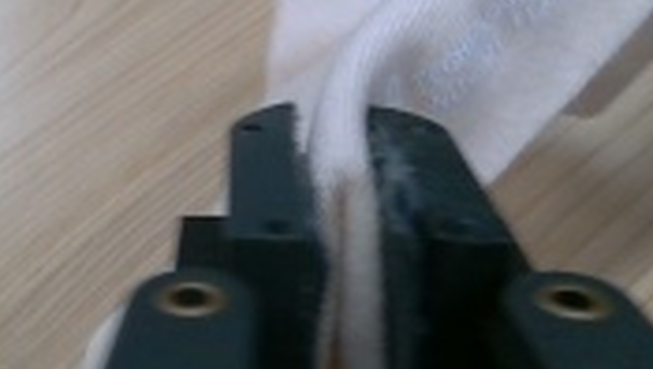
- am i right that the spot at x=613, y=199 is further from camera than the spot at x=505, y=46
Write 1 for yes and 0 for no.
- 1
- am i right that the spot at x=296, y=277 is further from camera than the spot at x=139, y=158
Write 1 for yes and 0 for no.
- 0
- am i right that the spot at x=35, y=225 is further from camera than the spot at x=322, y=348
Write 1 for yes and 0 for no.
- 1
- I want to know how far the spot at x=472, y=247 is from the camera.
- about 8 cm
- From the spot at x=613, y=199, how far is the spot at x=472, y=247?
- about 13 cm
